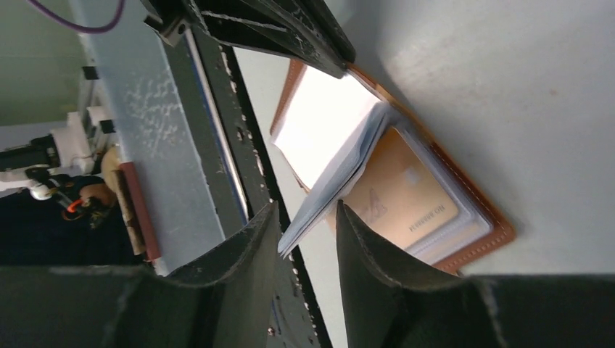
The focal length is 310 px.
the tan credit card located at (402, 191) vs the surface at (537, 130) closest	The surface at (537, 130)
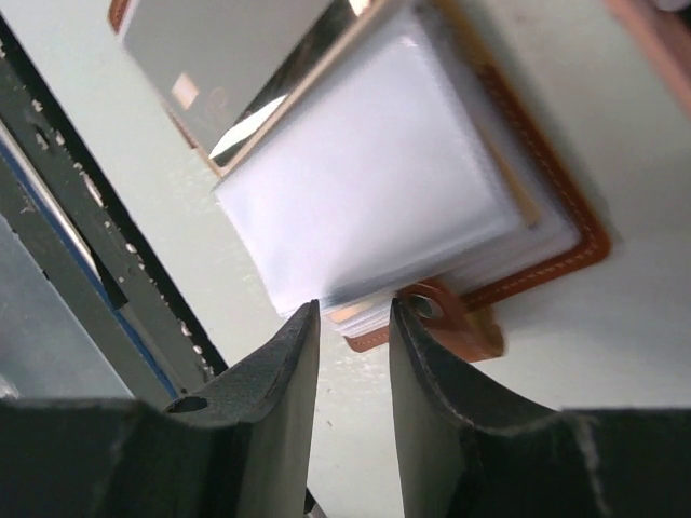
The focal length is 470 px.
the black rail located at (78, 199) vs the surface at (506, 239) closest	The surface at (506, 239)
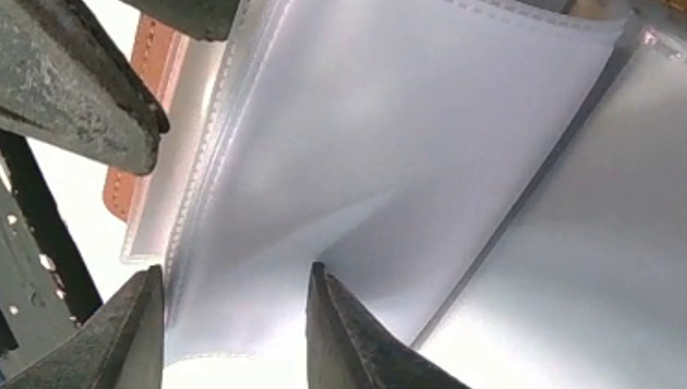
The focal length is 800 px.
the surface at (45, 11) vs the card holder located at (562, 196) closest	The surface at (45, 11)
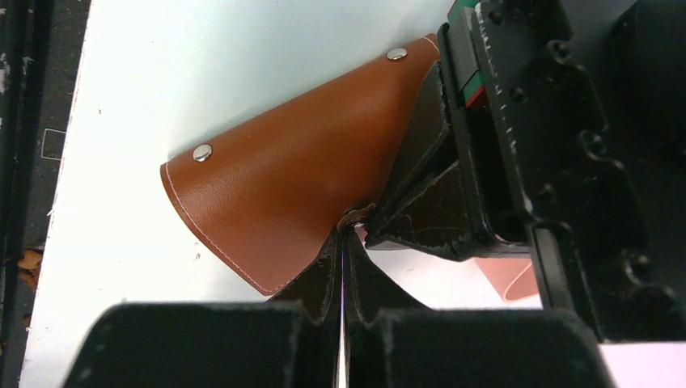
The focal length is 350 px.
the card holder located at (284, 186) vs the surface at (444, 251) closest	The surface at (444, 251)
